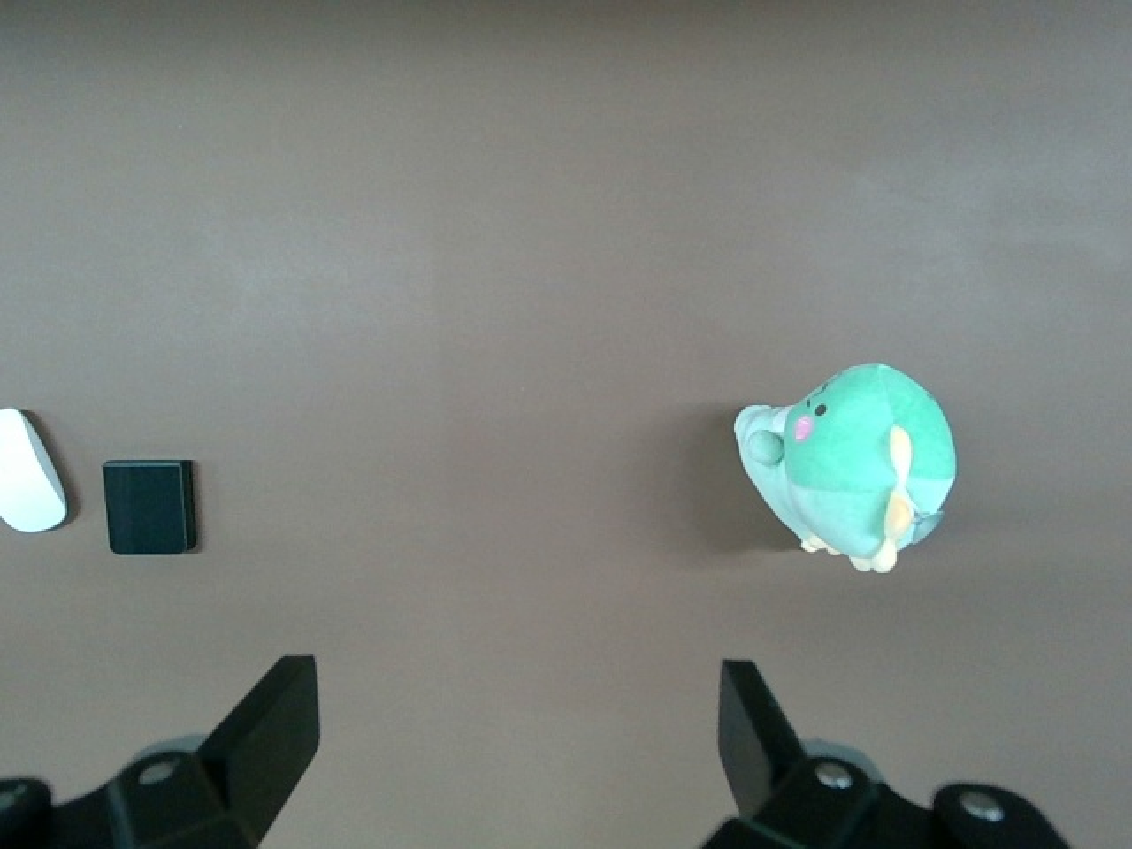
Question: Does dragging the mouse rightward take it away from the middle of the image?
Answer: no

Question: If the image's left-right axis were kept as is, which side of the phone would the green plush dinosaur be on: left or right?
Answer: right

Question: Tracing a straight line with your finger from the green plush dinosaur toward the mouse, do you move left or right?
Answer: left

Question: If the camera swivels sideways, in which direction, right or left, does the phone get centred before it is lost?
Answer: left

